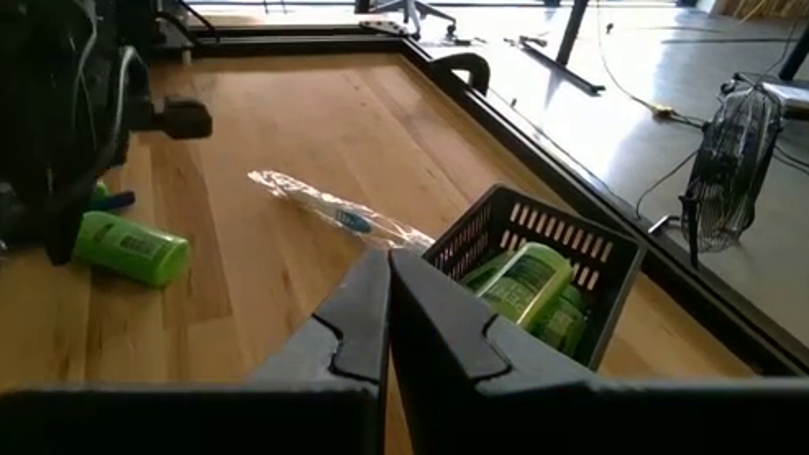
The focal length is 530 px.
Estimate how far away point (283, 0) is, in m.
3.586
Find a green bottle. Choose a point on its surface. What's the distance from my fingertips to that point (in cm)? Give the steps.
Where the fingertips would meet: at (395, 265), depth ~ 10.9 cm
Green bottle: at (141, 252), depth ~ 34.6 cm
Ahead = object depth - fingertip depth = 34.6 - 10.9 = 23.7 cm
Right of the fingertips ~ -14.3 cm
Down from the fingertips ~ 3.2 cm
Straight-line distance = sqrt(ahead**2 + right**2 + down**2) = sqrt(23.7**2 + (-14.3)**2 + 3.2**2) = 27.9 cm
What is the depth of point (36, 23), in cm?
23.6
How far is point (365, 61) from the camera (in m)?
0.746
